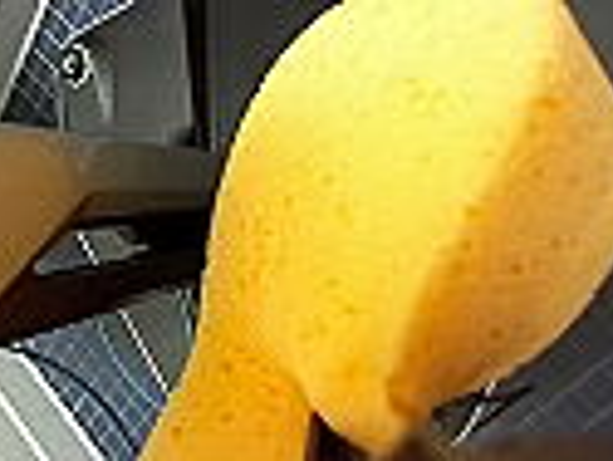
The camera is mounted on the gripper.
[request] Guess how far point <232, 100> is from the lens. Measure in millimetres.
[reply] about 502 millimetres
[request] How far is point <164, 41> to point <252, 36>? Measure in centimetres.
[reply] about 10.9 centimetres
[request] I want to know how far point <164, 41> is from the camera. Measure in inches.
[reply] about 20.2 inches
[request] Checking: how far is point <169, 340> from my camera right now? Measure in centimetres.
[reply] about 50.3 centimetres
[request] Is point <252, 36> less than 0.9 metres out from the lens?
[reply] yep
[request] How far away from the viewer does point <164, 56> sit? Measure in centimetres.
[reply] about 51.1 centimetres
